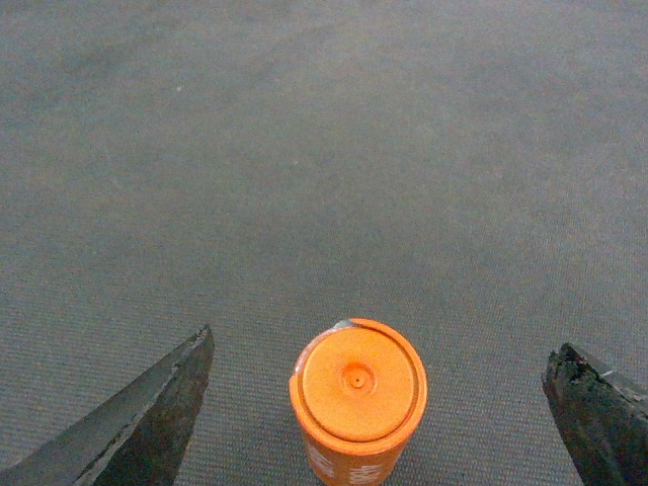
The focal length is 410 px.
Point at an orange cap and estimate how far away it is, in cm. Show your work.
Position in the image: (358, 384)
Endpoints: (298, 421), (425, 382)
Apparent size = √((425 − 298)² + (421 − 382)²) = 133 px
True size ≈ 4.2 cm
Depth = focal length × true size ÷ apparent size = 410 × 4.2 ÷ 133 = 12.9 cm
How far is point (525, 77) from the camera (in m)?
0.457
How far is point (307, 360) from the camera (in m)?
0.136
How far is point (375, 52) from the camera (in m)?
0.498
